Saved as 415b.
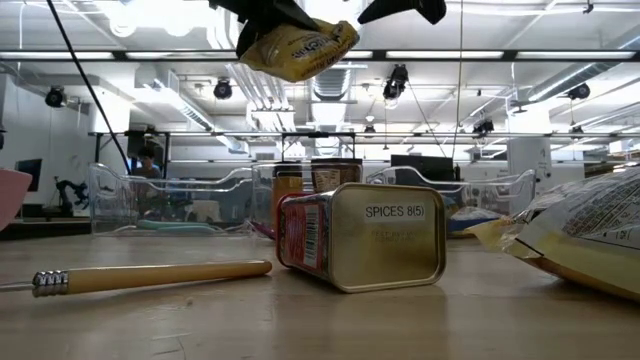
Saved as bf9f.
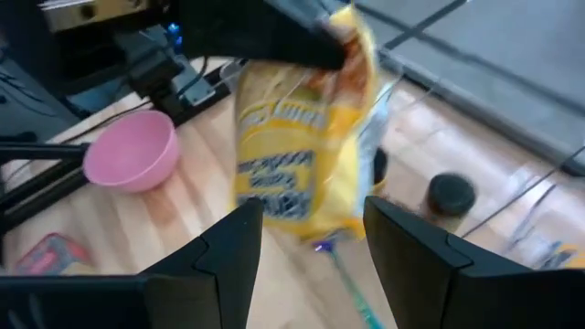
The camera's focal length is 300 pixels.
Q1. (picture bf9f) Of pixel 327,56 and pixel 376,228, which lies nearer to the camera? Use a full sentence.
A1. The nearer to the camera, of pixel 327,56 and pixel 376,228, is pixel 376,228.

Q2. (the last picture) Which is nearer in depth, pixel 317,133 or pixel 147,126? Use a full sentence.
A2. The nearer to the camera, of pixel 317,133 and pixel 147,126, is pixel 317,133.

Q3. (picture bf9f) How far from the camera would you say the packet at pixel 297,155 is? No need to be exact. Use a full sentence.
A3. From where the picture was taken, the packet at pixel 297,155 is about 15 centimetres away.

